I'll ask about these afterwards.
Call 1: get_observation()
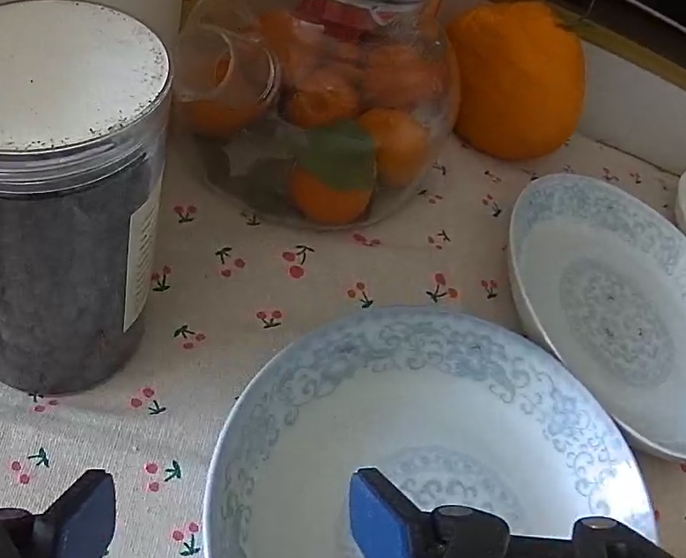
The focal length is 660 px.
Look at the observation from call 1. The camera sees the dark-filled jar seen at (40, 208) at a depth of 146 mm.
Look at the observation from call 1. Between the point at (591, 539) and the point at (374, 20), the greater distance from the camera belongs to the point at (374, 20).
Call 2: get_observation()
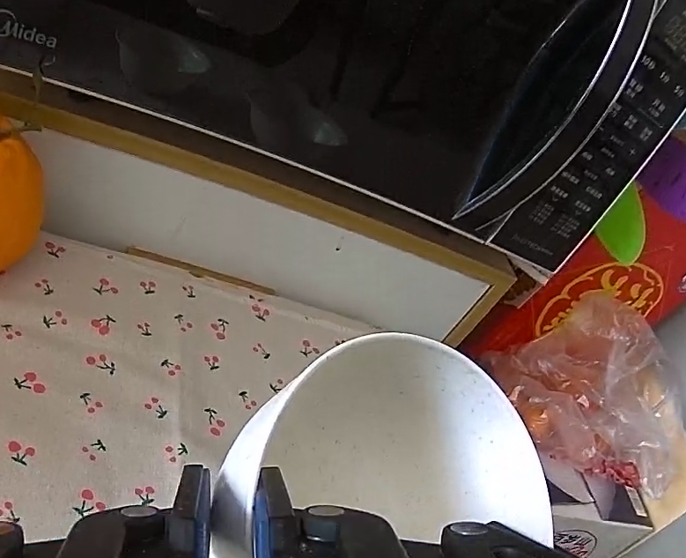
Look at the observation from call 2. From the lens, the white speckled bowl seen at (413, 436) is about 195 mm away.
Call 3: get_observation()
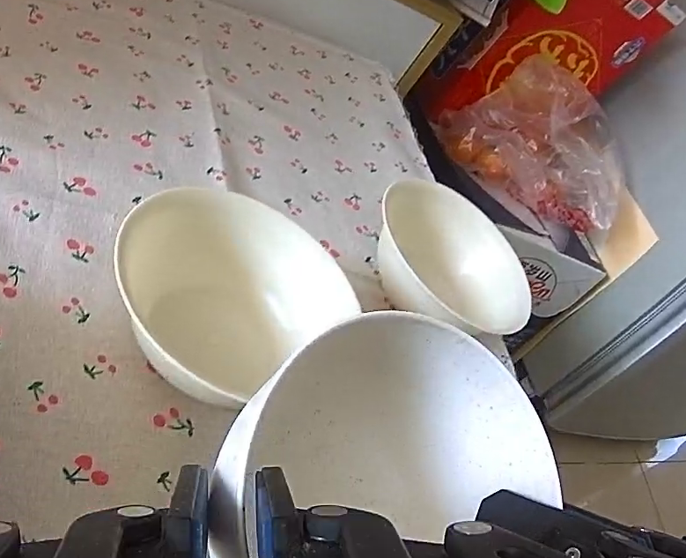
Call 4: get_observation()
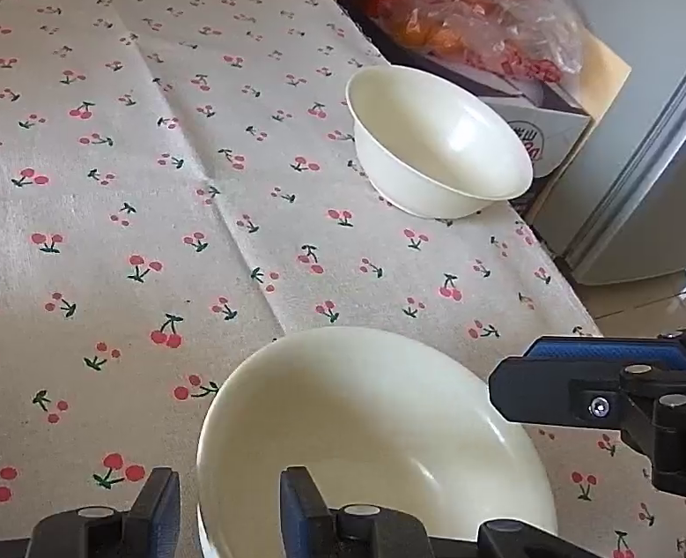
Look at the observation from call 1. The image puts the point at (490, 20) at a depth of 353 mm.
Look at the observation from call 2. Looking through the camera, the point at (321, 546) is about 104 mm away.
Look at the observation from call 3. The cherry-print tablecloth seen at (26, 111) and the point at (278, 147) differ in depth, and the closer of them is the cherry-print tablecloth seen at (26, 111).
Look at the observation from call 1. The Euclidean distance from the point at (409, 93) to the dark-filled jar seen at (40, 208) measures 189 mm.
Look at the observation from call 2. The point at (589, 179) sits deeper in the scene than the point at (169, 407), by 79 mm.
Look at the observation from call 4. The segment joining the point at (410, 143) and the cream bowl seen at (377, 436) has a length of 246 mm.
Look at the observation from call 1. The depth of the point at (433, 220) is 331 mm.
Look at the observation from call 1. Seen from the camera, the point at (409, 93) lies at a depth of 289 mm.
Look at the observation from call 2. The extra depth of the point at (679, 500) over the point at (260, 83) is 355 mm.
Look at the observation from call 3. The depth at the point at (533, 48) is 777 mm.
